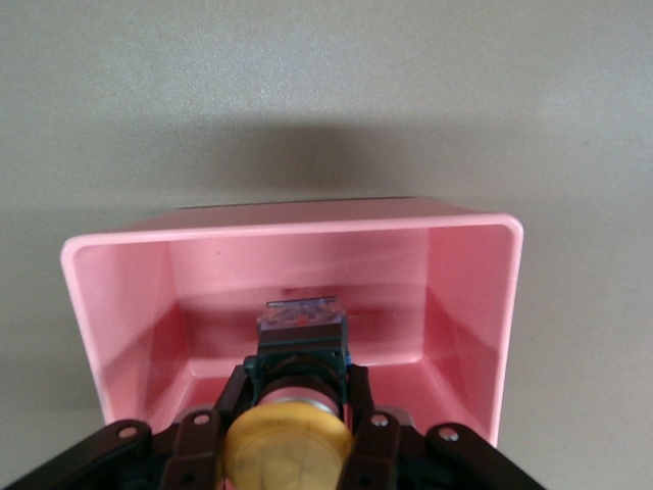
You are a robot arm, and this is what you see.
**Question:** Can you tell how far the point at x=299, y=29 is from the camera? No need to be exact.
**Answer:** 171mm

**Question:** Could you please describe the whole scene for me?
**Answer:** A pink, open-topped container rests on a plain grey surface. In front of it, at the bottom of the picture, a black gripper surrounds an item with a rounded yellow cap and a dark body. The container casts soft shadows, and the rest of the surface looks bare.

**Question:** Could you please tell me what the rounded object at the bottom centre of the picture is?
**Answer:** A yellow, dome-shaped button cap

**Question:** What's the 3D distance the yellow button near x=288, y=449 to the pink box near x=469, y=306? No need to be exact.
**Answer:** 97mm

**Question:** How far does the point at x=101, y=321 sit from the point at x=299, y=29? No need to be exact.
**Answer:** 141mm

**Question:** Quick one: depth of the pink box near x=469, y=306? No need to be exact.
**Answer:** 165mm

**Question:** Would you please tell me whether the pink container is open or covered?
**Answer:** The pink container is open, with no lid on it.

